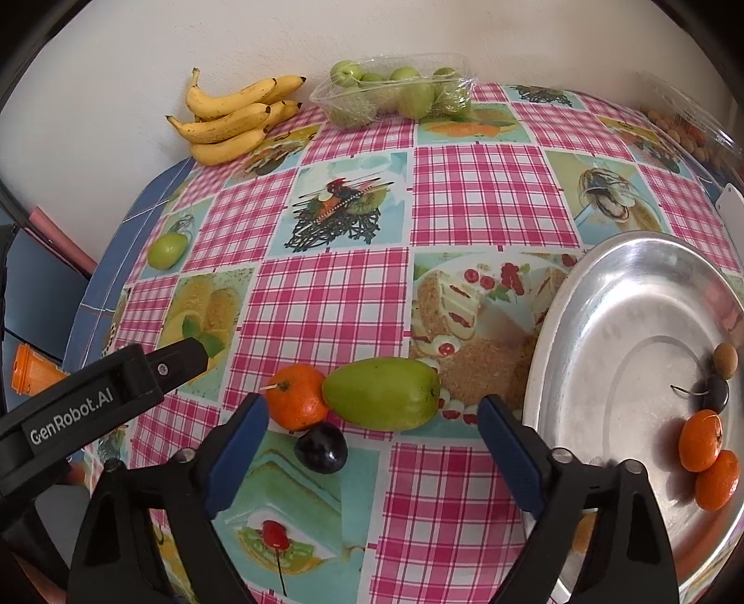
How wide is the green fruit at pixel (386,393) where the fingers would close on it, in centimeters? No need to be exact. 3 centimeters
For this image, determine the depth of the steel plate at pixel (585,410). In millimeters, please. 113 millimeters
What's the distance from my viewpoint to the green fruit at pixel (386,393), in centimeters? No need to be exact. 12 centimeters
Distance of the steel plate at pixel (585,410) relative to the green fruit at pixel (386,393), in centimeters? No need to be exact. 11 centimeters
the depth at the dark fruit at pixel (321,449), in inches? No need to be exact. 5 inches
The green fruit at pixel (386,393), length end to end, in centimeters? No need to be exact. 5 centimeters
